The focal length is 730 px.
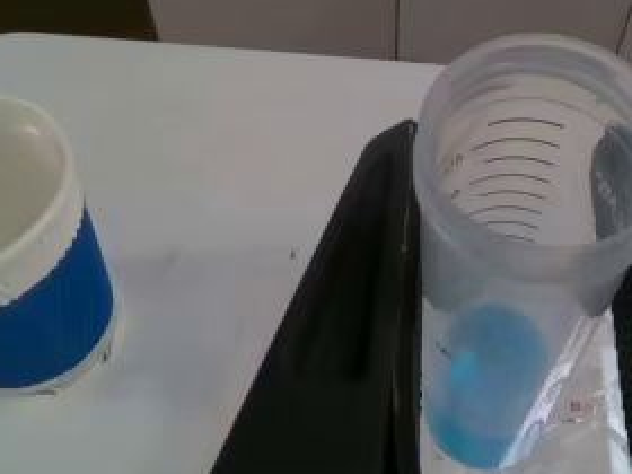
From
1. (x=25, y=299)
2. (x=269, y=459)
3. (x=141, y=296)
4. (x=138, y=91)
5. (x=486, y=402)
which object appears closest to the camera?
(x=269, y=459)

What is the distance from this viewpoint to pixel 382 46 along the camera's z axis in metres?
1.28

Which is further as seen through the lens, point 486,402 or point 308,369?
point 486,402

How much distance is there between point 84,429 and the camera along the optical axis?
0.28 meters

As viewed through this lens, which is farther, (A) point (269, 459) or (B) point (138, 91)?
(B) point (138, 91)

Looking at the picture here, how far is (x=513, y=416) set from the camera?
0.13 metres

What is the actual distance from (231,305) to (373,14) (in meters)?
1.00

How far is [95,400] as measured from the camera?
11.35 inches

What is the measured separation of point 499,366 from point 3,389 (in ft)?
0.76

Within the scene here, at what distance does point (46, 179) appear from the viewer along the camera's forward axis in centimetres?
24.0

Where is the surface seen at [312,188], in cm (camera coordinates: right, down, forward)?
(0.0, -2.2, 33.6)

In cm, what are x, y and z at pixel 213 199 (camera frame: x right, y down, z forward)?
(-4.4, -1.7, 33.5)

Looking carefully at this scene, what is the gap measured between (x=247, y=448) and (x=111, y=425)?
22.4cm

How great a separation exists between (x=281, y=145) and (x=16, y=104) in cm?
13.1

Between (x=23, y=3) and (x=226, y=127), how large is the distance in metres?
1.49

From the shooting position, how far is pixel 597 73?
94mm

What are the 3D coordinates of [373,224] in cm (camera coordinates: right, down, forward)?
(0.8, -0.2, 9.9)

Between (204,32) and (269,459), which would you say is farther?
(204,32)

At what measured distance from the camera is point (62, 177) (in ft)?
0.77

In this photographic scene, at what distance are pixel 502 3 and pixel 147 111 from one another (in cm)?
94.7

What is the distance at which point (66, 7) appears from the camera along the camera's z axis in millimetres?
1643

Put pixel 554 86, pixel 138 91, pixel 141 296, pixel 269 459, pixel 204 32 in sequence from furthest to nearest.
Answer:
pixel 204 32 → pixel 138 91 → pixel 141 296 → pixel 554 86 → pixel 269 459

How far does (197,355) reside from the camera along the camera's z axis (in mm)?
295
